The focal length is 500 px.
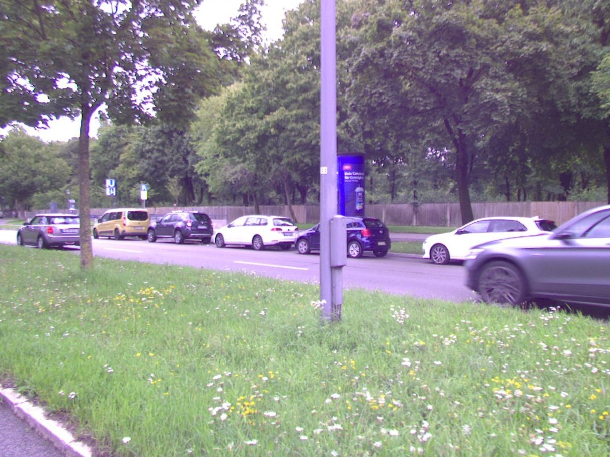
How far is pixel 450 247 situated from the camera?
48.3ft

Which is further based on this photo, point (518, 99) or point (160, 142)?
point (160, 142)

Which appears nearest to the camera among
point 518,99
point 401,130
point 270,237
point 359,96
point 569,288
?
point 569,288

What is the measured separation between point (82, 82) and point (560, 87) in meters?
13.5

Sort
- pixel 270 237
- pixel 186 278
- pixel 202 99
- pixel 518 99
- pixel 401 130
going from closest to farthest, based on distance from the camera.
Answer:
1. pixel 202 99
2. pixel 186 278
3. pixel 518 99
4. pixel 401 130
5. pixel 270 237

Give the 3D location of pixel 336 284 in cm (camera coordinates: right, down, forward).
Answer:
(66, 110, 1029)

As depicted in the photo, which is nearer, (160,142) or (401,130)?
(401,130)

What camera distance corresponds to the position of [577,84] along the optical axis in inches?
640

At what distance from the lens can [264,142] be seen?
28.9 m

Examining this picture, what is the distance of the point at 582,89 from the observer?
16694 millimetres

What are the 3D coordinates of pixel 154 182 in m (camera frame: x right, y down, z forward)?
(-20.37, -6.22, 70.25)

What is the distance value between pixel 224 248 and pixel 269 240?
10.2ft

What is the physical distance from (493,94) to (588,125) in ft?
24.8

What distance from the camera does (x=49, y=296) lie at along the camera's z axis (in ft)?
25.0

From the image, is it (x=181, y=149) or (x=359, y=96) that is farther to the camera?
(x=181, y=149)

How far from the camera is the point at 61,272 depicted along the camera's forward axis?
36.5ft

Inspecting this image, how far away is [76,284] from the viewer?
333 inches

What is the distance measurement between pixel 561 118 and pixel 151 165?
192 feet

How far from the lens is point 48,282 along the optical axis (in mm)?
8831

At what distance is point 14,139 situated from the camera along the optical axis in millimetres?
67092

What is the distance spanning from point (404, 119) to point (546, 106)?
5077 millimetres

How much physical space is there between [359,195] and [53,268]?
13.0 meters

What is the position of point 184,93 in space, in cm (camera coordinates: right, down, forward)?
(-191, -211, 813)
